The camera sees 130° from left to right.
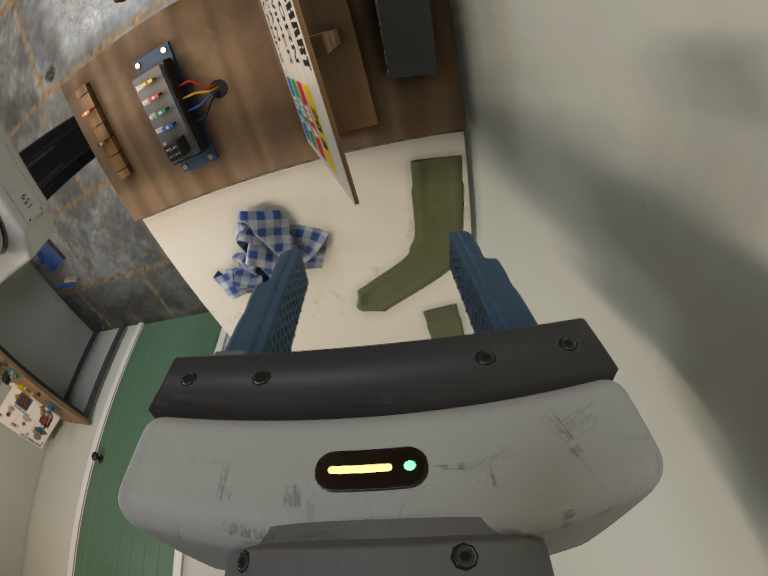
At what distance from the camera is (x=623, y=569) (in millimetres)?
135

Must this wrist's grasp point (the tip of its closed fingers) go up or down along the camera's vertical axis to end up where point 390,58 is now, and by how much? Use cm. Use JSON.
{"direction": "up", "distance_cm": 25.4}

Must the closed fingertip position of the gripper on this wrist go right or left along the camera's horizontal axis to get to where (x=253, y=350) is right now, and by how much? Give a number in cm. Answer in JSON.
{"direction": "left", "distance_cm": 3.7}

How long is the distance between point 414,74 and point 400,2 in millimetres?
93

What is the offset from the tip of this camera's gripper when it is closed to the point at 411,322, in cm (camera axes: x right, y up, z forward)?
(6.7, -9.4, 61.4)

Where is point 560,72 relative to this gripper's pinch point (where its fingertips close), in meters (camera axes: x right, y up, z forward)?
(0.116, 0.122, 0.002)

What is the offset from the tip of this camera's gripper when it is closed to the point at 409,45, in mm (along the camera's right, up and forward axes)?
(33, 266, 160)

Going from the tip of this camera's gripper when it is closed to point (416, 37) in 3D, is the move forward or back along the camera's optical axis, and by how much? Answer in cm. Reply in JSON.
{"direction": "forward", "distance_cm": 15.3}

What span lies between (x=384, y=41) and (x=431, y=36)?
55 mm

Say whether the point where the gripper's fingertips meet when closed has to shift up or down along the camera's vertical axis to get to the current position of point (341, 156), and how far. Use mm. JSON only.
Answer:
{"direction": "up", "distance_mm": 89}

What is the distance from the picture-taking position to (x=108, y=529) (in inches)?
38.30

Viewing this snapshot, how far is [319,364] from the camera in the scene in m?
0.07

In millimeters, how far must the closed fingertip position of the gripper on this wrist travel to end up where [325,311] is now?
591

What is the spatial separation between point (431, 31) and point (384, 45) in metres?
0.06

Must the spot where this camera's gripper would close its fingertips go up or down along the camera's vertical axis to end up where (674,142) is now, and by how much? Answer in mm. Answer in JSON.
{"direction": "up", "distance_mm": 44}

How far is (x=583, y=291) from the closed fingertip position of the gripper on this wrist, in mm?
156

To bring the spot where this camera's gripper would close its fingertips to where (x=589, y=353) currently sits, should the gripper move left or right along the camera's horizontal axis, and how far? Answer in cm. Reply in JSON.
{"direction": "right", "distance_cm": 5.0}

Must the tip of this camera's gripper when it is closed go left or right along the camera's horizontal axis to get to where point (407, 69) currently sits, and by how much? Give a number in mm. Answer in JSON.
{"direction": "right", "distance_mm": 32}

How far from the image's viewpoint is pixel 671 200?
10.5cm

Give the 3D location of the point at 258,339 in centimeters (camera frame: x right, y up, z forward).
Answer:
(-4.1, -1.7, 10.4)
